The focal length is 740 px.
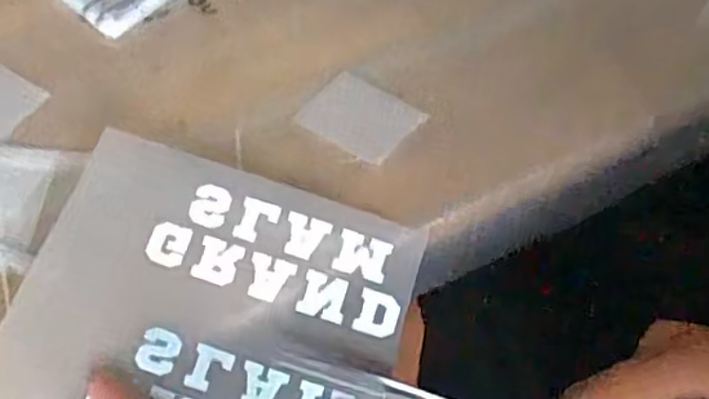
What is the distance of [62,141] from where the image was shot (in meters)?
0.298

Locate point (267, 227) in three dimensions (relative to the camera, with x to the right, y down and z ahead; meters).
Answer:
(-0.031, 0.010, 0.262)

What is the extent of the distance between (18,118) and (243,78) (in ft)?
0.308

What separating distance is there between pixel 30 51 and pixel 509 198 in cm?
21.8

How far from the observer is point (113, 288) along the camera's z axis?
9.72 inches

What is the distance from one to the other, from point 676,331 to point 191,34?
0.236 metres

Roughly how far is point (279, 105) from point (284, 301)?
88 mm

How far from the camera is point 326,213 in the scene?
0.266 m

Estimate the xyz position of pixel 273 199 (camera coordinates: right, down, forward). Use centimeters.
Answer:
(-2.9, 0.0, 26.5)

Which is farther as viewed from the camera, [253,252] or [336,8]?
[336,8]

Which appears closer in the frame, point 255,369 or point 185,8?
point 255,369

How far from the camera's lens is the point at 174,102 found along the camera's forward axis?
0.312 meters

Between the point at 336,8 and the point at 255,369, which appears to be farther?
the point at 336,8

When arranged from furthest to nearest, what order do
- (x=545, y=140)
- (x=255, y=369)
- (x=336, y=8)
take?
(x=336, y=8) > (x=545, y=140) > (x=255, y=369)

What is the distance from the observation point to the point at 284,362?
248 mm

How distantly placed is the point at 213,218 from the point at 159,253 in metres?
0.022

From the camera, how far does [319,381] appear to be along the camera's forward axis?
0.247m

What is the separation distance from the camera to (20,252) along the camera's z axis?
266mm

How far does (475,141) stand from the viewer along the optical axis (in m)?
0.296

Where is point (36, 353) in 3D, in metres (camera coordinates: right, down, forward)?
(-0.100, 0.048, 0.230)

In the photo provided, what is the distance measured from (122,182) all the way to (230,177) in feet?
0.125

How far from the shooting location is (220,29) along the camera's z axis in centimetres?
33.5

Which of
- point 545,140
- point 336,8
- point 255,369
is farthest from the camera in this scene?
point 336,8
